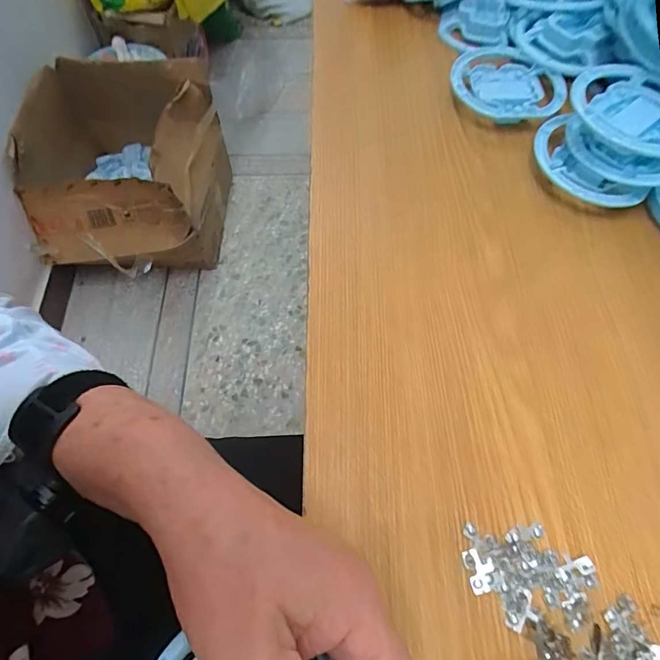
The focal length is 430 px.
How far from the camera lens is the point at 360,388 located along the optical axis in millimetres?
288

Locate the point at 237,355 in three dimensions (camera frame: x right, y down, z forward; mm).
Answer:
(-245, 67, 1151)

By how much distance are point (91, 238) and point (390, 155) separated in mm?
955

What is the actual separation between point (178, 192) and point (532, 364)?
1.150 meters

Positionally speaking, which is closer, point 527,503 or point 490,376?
point 527,503

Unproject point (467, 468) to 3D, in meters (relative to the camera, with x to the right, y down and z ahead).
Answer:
(0.084, 0.085, 0.265)

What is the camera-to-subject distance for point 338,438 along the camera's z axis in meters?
0.273

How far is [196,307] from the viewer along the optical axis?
1.249 metres

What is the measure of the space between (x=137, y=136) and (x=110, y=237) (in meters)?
0.450

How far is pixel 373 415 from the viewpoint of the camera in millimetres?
280

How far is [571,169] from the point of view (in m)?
0.368

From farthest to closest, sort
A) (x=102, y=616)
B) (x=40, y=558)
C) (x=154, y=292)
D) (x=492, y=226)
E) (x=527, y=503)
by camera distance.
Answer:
(x=154, y=292) > (x=492, y=226) > (x=102, y=616) > (x=527, y=503) > (x=40, y=558)

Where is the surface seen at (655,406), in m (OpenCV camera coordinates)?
(0.216, 0.051, 0.288)

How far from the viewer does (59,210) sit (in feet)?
3.534

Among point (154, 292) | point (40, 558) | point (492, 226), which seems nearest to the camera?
point (40, 558)

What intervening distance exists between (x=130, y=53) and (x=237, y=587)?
197.0 centimetres

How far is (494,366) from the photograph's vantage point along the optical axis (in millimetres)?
297

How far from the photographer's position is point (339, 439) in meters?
0.272

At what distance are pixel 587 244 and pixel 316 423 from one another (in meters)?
0.264

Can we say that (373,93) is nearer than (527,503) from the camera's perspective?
No

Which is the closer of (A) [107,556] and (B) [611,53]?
(A) [107,556]

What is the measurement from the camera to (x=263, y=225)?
141.9cm

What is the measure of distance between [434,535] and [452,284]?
0.568 feet
